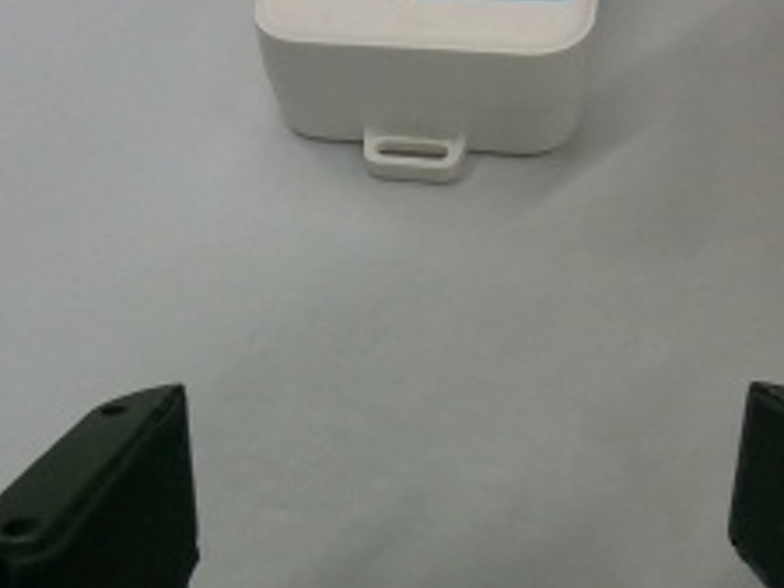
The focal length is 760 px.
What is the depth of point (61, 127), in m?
0.189
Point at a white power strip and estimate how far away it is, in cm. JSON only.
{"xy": [425, 47], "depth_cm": 14.9}
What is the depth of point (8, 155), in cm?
18.6
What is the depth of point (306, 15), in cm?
15.6
